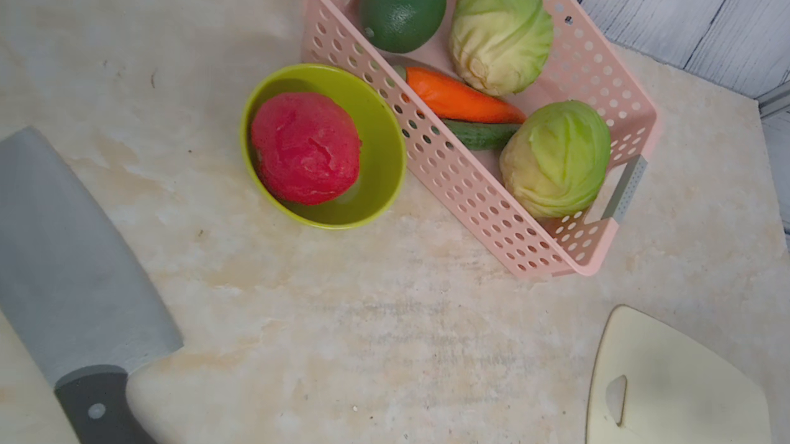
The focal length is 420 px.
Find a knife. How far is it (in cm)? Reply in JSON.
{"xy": [51, 257], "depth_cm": 24.4}
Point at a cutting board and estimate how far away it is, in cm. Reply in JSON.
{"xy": [676, 410], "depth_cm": 44.9}
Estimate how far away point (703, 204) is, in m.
0.554
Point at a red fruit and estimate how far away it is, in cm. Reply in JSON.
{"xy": [304, 133], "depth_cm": 25.4}
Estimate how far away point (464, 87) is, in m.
0.365
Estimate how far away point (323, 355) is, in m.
0.300
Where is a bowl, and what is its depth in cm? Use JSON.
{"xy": [366, 200], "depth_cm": 31.0}
